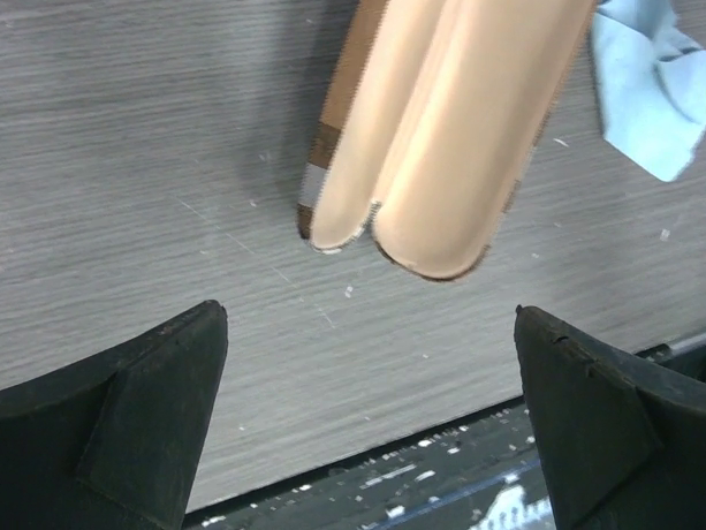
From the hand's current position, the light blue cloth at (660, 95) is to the right.
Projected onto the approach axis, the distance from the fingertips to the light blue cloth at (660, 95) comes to 18.5 centimeters.
